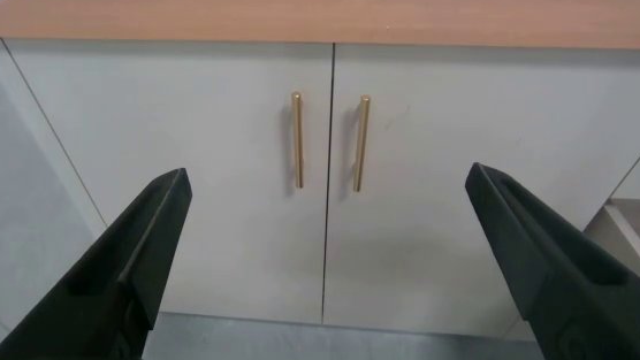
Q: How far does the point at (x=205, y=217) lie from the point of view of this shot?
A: Approx. 22.9in.
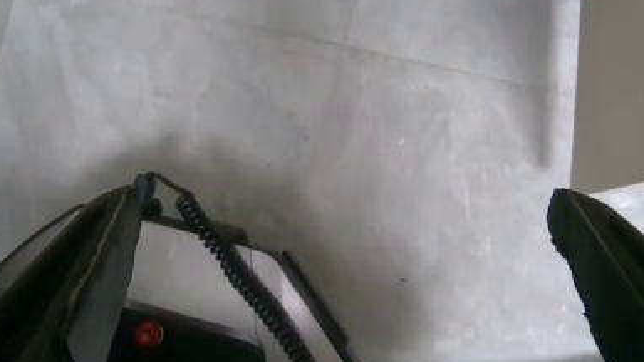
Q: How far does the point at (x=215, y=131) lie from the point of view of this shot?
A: Approx. 32.1in.
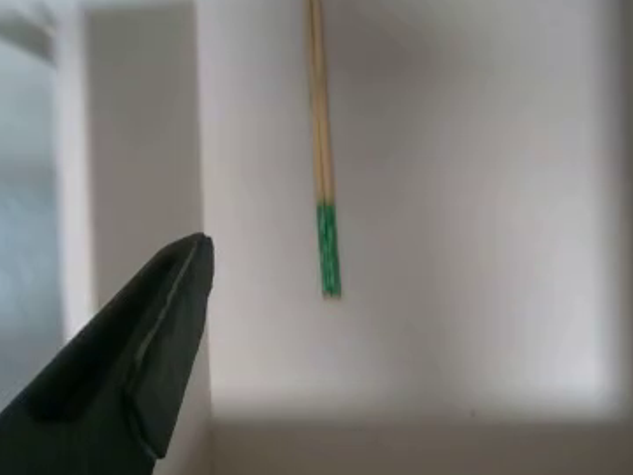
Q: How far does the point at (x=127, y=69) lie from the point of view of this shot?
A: Approx. 15.8in.
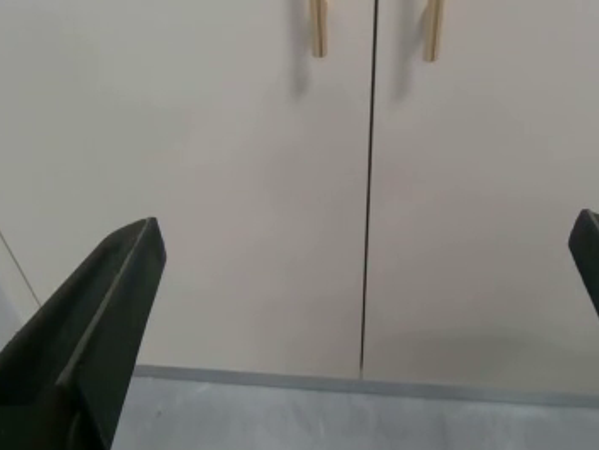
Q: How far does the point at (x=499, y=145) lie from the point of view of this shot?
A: Approx. 17.2in.
